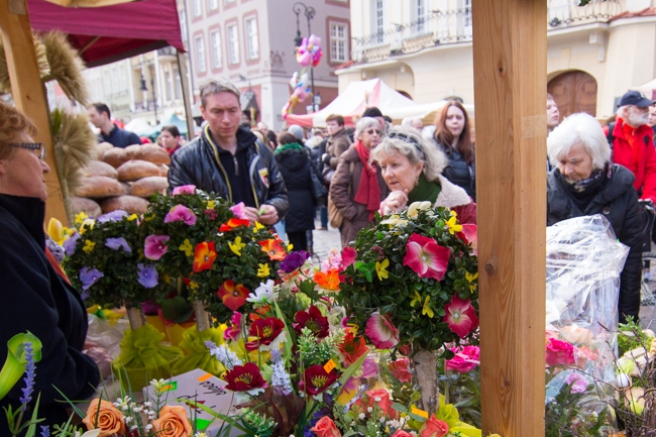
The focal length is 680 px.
<question>Report the depth value at the man wearing cap located at (637, 144).</question>
<answer>4.3 metres</answer>
